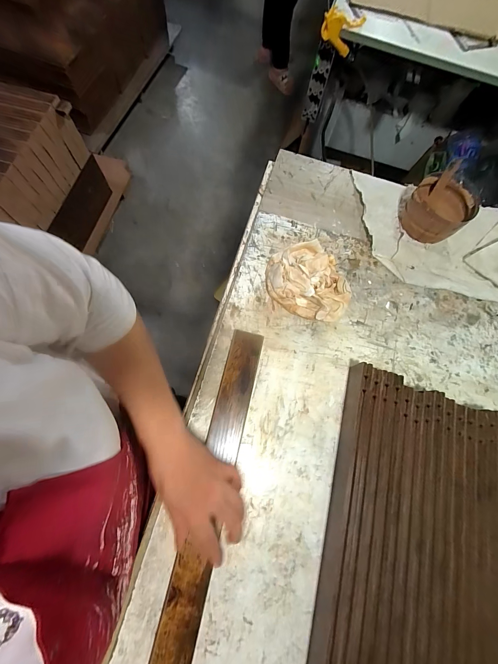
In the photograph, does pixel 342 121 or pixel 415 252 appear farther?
pixel 342 121

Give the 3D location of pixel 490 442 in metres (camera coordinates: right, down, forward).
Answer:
(0.329, 0.151, 0.373)

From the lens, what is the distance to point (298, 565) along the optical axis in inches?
13.95

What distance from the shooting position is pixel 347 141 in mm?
1264

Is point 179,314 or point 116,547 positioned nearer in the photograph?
point 116,547

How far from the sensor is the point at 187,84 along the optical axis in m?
2.005

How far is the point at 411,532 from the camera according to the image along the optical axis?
1.090ft

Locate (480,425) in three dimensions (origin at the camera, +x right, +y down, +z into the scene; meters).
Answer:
(0.320, 0.130, 0.380)

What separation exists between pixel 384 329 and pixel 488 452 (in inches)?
8.31

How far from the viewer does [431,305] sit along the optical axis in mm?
476

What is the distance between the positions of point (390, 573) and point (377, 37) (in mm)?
1183

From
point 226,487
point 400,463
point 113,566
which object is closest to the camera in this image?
point 113,566

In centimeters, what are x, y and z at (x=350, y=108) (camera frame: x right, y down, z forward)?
(43.0, -94.7, 115.9)

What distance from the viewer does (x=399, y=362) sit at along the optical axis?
1.451 feet

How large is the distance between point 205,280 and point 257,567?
4.193 feet

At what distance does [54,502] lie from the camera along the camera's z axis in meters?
0.177

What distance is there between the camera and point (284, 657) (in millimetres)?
330

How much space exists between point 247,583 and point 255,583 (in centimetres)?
1.1

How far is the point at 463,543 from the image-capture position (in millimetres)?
338

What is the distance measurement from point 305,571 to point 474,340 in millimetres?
440

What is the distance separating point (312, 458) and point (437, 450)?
0.166 m

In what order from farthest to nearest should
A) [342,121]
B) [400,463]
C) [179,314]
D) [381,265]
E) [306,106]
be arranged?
[179,314] > [342,121] > [306,106] > [381,265] > [400,463]

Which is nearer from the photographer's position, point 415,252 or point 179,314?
point 415,252
